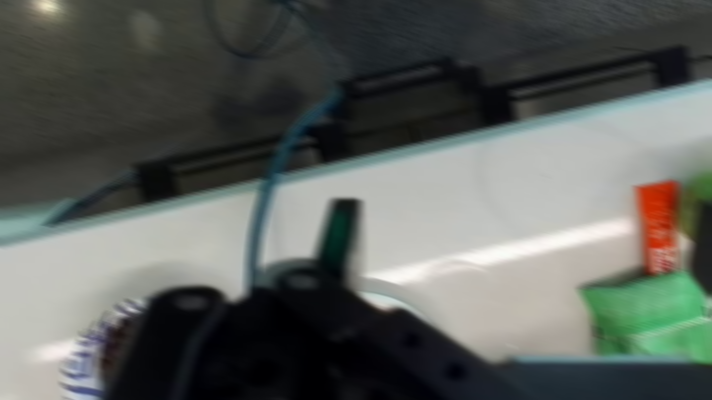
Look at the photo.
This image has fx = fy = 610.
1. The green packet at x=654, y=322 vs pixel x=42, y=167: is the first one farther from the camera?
no
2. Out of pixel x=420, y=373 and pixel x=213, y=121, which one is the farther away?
pixel x=213, y=121
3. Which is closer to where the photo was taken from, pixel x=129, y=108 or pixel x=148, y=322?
pixel x=148, y=322
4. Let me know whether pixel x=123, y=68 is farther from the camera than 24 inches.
yes
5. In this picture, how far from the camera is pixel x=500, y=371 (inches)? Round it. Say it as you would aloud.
four inches
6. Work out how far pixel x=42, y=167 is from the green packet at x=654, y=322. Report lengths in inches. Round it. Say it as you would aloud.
fifty-one inches
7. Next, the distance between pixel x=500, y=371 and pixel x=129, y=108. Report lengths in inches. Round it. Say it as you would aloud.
fifty-four inches
